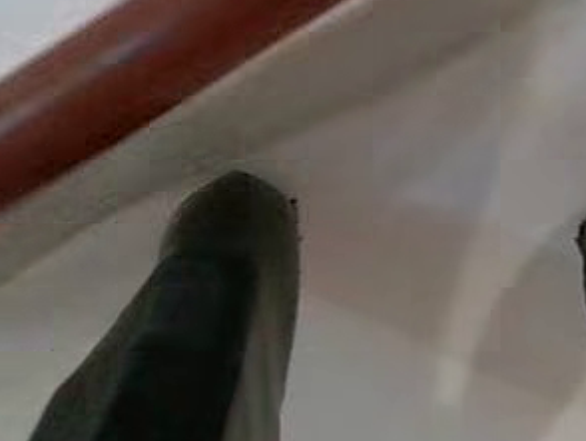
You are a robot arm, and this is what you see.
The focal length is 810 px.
Operator: Checking: how far is pixel (118, 64) from my camera right now?
Robot: 8.6 cm
Operator: In terms of distance from the camera, does pixel (453, 386) exceed pixel (234, 200)? Write 1 for yes and 0 for no.
Robot: 1
Operator: How far does pixel (511, 238) lie from the point of view of this shot?
Robot: 10.9 cm
Operator: What's the camera's distance to pixel (230, 64)?
Robot: 8.4 cm
Operator: Give me the depth of pixel (110, 200).
Robot: 9.9 cm
Operator: Can you tell how far pixel (451, 146) is from the camera?
Robot: 10.3 cm
Operator: I'd like to know the distance between pixel (110, 200) and pixel (230, 64).
Robot: 2.5 cm
